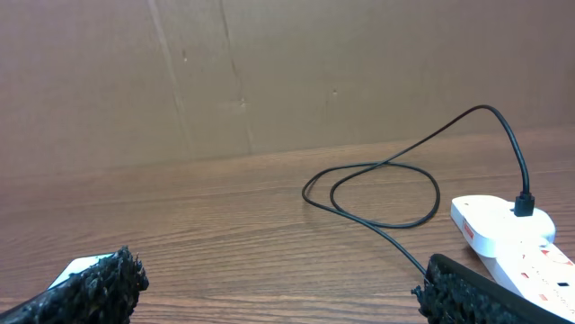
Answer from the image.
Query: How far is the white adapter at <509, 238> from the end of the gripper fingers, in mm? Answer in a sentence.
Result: That's about 272 mm.
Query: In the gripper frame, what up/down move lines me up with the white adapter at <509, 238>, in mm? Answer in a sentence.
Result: It's 105 mm down.
